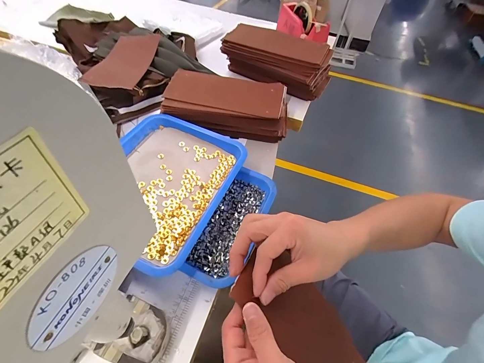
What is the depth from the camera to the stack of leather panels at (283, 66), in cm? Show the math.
Edge pixels: (220, 49), (330, 69)
True size across the view ≈ 29.8 cm
Size in the image = √((330 − 220)² + (69 − 49)²) = 112 px
Focal length ≈ 260 px
Depth = focal length × true size ÷ size in the image = 260 × 29.8 ÷ 112 = 69.2 cm
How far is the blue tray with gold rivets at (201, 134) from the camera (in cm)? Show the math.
Edge pixels: (162, 113), (162, 275)
True size across the view ≈ 28.1 cm
Size in the image = 275 − 113 = 162 px
Depth = focal length × true size ÷ size in the image = 260 × 28.1 ÷ 162 = 45.1 cm
